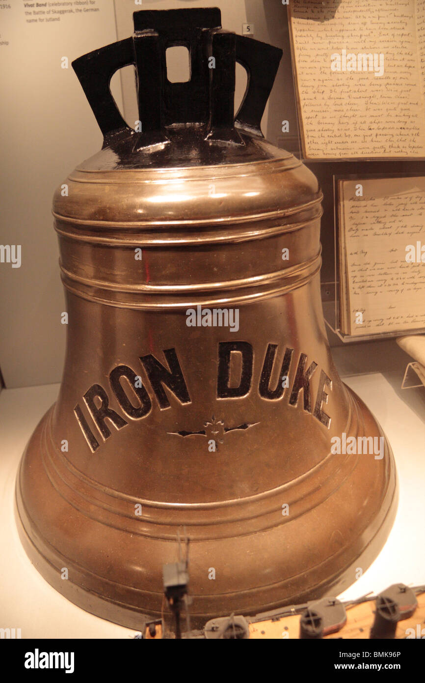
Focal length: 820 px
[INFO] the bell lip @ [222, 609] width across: 37 cm
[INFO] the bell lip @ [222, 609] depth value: 85 cm
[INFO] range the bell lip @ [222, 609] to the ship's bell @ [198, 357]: 26 cm
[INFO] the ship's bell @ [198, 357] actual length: 65 cm
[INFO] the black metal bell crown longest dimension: 21 cm
